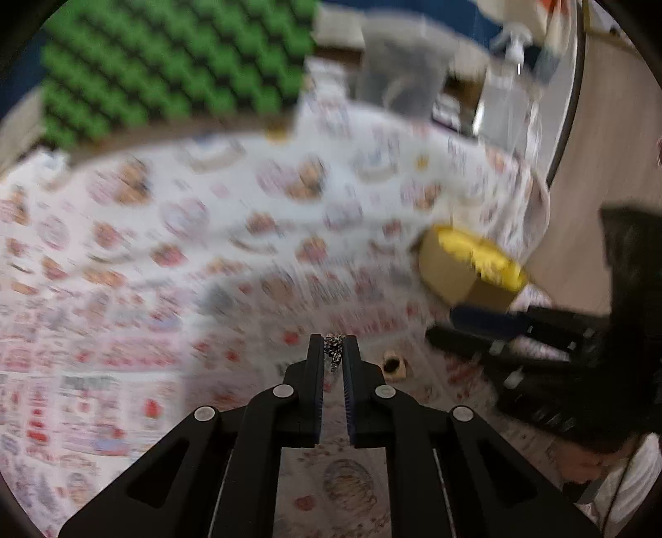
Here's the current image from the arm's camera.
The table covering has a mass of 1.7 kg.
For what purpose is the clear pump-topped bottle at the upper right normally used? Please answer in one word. Dispensing
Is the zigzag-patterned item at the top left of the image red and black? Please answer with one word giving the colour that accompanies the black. Green
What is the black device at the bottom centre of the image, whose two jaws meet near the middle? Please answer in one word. Gripper
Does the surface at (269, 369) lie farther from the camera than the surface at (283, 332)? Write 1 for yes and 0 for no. 0
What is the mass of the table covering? The mass of the table covering is 1.7 kg.
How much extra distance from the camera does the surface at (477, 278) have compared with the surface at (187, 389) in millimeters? Just about 55 mm.
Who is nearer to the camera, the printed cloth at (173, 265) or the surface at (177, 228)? The nearer one is the surface at (177, 228).
